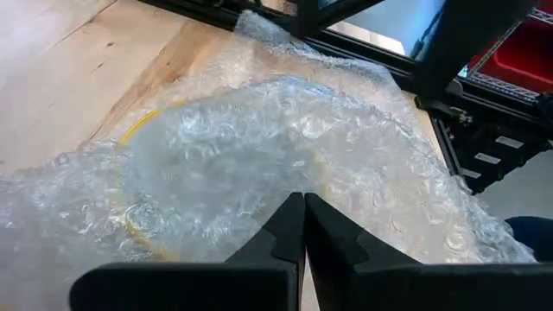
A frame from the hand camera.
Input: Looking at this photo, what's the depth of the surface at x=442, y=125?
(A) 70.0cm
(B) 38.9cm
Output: B
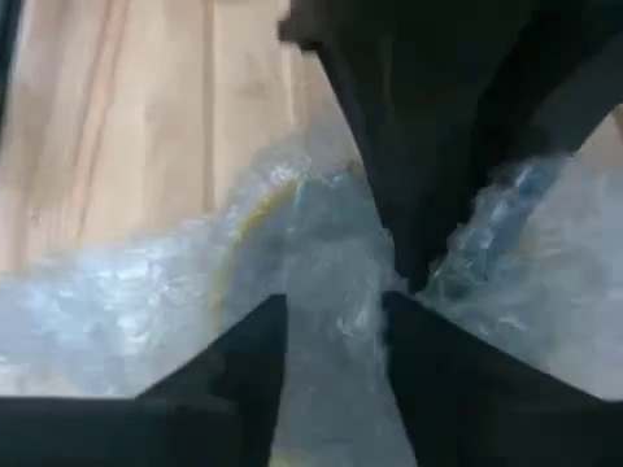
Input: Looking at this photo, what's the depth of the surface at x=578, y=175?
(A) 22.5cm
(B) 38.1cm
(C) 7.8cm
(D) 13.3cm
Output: A
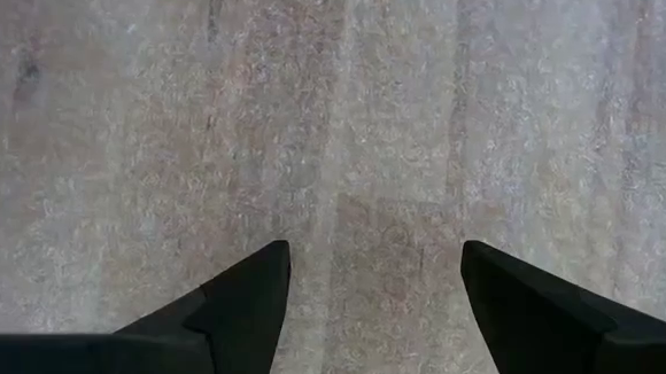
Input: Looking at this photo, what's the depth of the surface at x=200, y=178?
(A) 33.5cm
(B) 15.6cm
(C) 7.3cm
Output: B
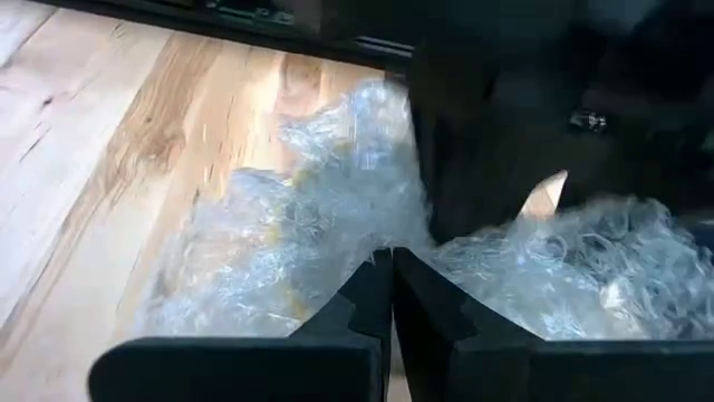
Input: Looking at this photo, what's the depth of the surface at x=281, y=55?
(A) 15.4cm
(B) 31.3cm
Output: B
